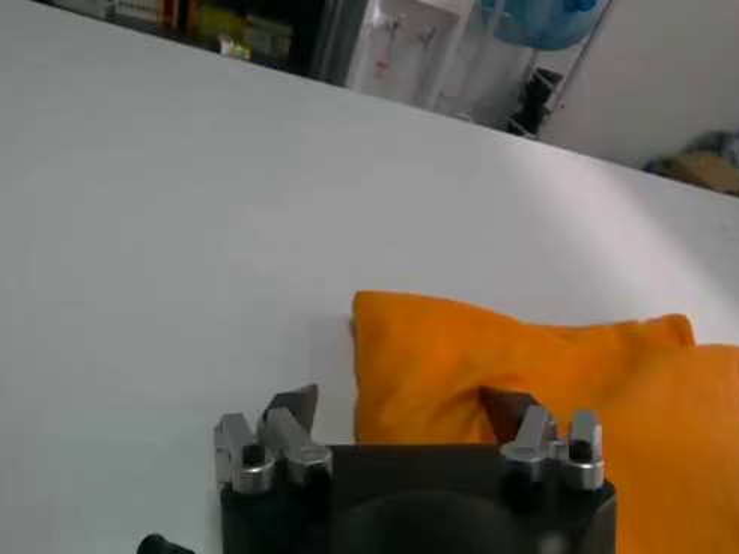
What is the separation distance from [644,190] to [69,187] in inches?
24.97

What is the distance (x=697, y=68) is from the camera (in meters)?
2.023

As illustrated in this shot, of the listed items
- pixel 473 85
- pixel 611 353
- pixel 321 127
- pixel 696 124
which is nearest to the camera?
pixel 611 353

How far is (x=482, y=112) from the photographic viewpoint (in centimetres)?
200.2

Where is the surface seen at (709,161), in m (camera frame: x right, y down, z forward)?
(1.532, -0.518, 2.184)

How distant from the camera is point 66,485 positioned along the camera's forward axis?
0.559ft

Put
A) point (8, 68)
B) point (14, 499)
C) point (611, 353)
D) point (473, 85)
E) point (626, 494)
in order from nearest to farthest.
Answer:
point (14, 499), point (626, 494), point (611, 353), point (8, 68), point (473, 85)

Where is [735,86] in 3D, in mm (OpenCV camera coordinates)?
(1592, -828, 2110)

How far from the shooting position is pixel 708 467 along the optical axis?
25.4 centimetres

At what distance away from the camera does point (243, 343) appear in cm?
24.2

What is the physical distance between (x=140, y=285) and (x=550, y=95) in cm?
182.4

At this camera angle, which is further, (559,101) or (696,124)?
(696,124)

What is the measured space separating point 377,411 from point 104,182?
21.6 cm

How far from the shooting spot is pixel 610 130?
2.158 meters

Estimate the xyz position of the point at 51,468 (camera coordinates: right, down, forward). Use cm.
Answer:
(-11.1, 6.7, 17.3)

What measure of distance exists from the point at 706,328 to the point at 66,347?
449mm

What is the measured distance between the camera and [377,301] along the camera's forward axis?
0.275 meters

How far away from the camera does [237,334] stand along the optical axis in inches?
9.64

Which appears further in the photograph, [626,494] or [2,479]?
[626,494]

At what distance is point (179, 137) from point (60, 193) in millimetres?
110

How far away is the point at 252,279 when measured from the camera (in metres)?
0.279

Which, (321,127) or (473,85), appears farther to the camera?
(473,85)

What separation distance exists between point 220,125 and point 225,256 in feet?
0.550
